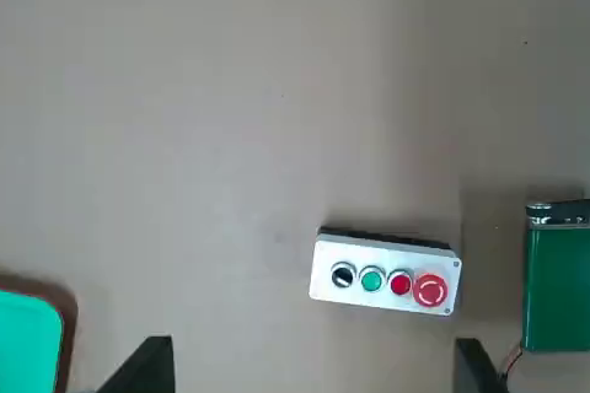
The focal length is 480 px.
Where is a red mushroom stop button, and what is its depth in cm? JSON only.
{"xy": [429, 291], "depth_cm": 53.4}
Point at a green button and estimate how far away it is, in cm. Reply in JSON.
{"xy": [371, 281], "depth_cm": 54.1}
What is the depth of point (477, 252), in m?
0.616
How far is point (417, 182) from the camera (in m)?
0.600
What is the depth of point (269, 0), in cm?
56.2
